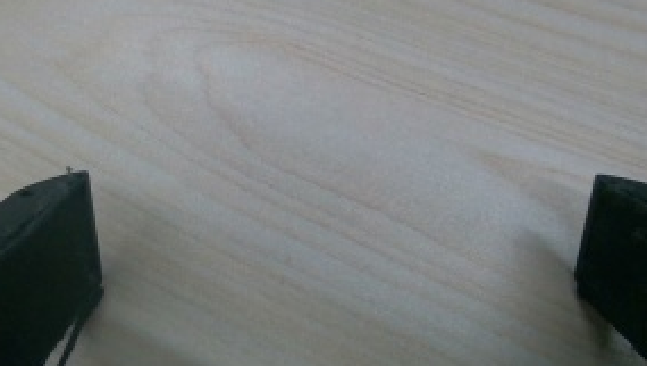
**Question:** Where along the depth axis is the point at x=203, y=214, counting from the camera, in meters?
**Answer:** 0.103 meters

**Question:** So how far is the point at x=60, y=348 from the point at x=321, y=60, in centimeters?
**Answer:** 8.4 centimeters

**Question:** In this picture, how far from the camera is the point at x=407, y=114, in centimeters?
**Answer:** 11.5 centimeters

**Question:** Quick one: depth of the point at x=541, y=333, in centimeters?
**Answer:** 9.8 centimeters

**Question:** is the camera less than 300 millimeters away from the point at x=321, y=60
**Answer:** yes

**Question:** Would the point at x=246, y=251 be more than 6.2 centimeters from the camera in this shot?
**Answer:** yes

